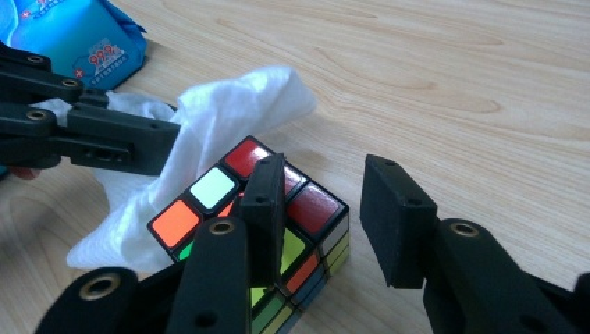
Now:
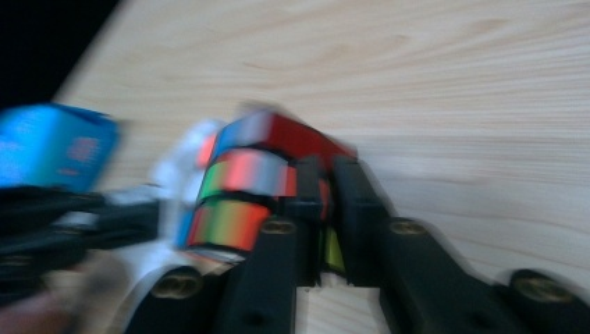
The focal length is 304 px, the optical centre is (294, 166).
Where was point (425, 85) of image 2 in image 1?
[510, 163]
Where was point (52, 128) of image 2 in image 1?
[82, 18]
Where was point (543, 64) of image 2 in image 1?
out of view
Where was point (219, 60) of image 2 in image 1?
[288, 32]
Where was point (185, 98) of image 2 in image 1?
[238, 53]
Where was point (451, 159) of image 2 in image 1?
[522, 249]
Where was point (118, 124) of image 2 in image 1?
[149, 45]
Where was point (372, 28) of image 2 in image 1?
[467, 81]
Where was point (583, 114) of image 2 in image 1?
out of view
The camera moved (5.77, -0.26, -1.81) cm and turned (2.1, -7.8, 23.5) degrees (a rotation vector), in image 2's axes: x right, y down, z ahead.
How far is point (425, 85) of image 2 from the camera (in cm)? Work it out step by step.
In image 1: (510, 163)
Lens distortion: small
Without the rotation = (510, 163) rotated by (-2.1, 7.8, -23.5) degrees = (557, 70)
Disparity in x = 557 - 425 = 132 px
Pixels from centre = 557 - 294 = 263 px
Depth = (focal length * move right - pixels from centre * move ahead) / disparity = (304 * 5.77 - 263 * (-1.81)) / 132 = (1754.08 - (-476.03)) / 132 = 2230.11 / 132 = 16.9 cm
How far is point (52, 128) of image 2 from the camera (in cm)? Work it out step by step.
In image 1: (82, 18)
Lens distortion: small
Without the rotation = (82, 18) rotated by (-2.1, 7.8, -23.5) degrees = (106, 122)
Disparity in x = 106 - 52 = 54 px
Pixels from centre = 106 - 294 = -188 px
Depth = (focal length * move right - pixels from centre * move ahead) / disparity = (304 * 5.77 - (-188) * (-1.81)) / 54 = (1754.08 - 340.28) / 54 = 1413.8 / 54 = 26.2 cm
